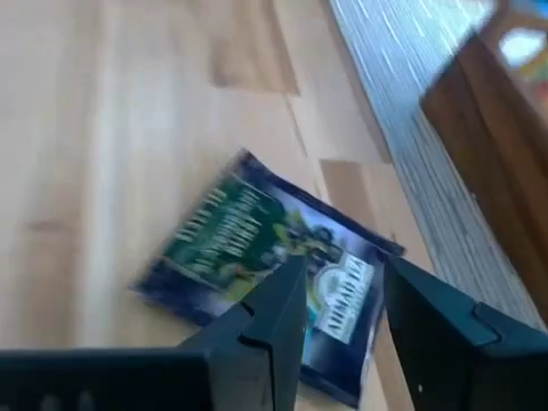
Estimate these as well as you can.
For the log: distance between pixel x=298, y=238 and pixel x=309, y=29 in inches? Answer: 5.5
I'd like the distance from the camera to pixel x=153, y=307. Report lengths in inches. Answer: 4.6
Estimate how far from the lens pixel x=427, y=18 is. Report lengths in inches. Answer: 10.9
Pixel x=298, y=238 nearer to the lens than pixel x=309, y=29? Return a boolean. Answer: True
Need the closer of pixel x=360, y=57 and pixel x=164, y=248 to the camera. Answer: pixel x=164, y=248
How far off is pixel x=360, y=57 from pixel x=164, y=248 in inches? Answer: 6.4
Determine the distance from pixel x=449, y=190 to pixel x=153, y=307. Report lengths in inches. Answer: 5.7
